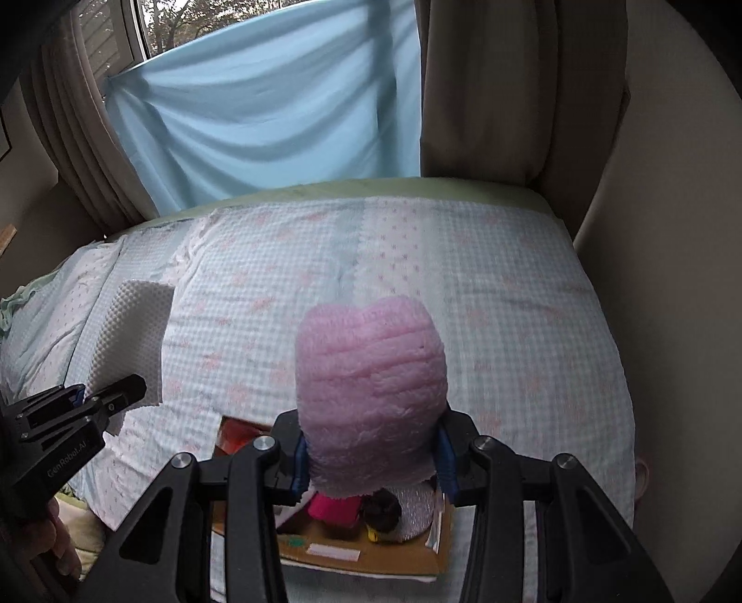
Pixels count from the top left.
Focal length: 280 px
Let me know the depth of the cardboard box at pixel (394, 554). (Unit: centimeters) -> 26.5cm
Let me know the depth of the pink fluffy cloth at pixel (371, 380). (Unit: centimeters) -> 8.8cm
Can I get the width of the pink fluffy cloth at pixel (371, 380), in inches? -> 2.0in
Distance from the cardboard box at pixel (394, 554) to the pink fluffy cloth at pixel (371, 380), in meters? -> 0.335m
